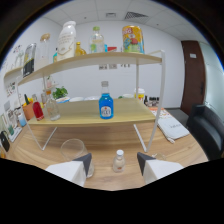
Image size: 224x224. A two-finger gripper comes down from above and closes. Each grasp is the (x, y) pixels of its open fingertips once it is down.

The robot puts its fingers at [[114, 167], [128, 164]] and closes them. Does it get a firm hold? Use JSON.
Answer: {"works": false, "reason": "misses"}

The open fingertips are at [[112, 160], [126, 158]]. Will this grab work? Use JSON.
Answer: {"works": true}

